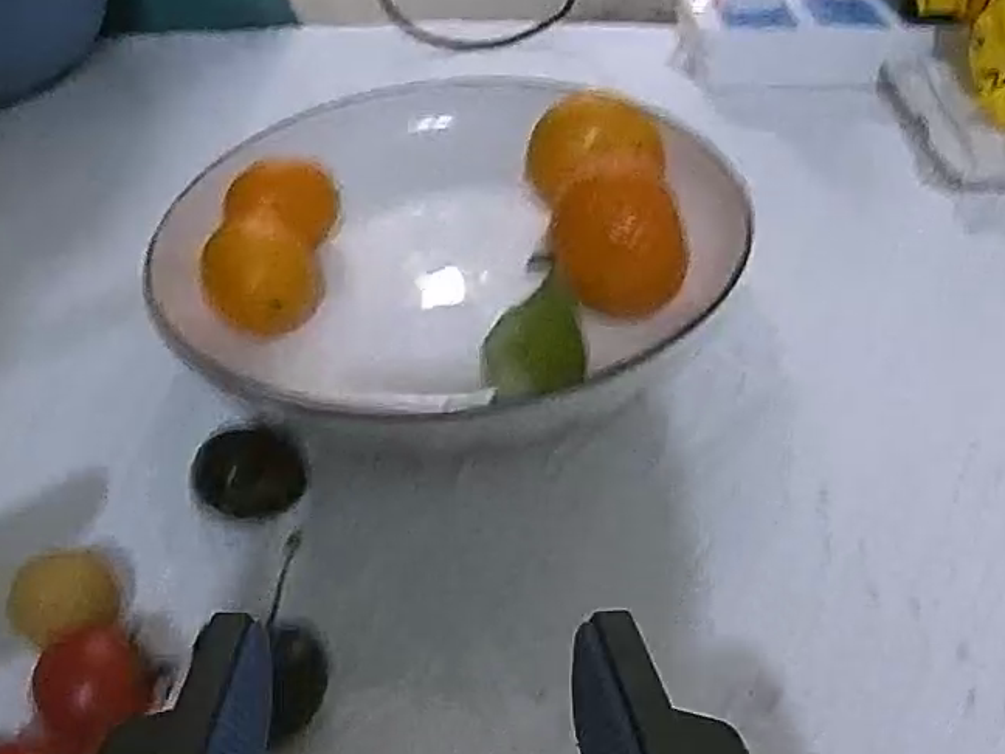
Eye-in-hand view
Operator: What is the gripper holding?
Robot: nothing
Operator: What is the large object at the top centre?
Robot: a bowl
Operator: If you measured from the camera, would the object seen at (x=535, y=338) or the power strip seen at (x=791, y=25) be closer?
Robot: the object seen at (x=535, y=338)
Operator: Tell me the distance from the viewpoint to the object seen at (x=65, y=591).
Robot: 20.5 cm
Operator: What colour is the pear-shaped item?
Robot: The pear-shaped item is green.
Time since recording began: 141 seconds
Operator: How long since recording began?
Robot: 141 seconds
